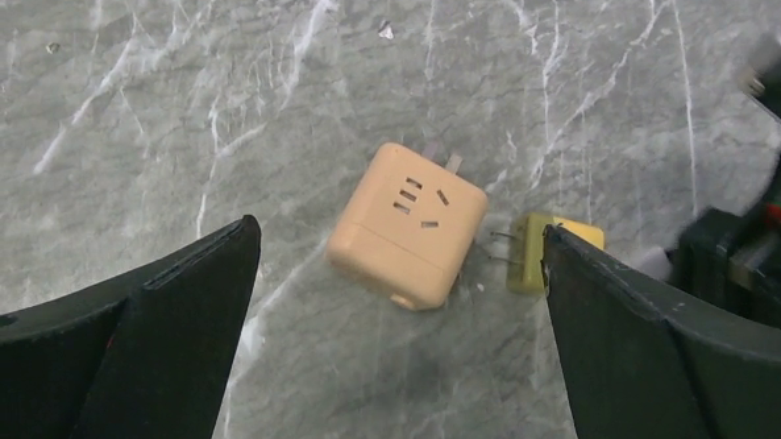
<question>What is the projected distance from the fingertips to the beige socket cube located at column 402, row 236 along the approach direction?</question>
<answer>3.8cm.</answer>
